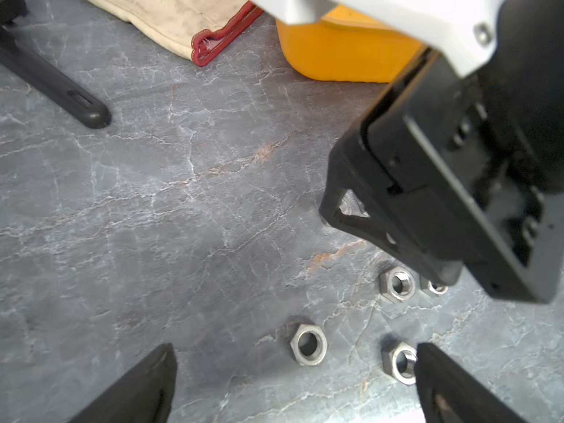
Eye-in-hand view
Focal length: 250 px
fingertip plane to the nut at pixel (307, 343):
6 centimeters
the nut at pixel (307, 343) left-right offset:
1 centimeter to the right
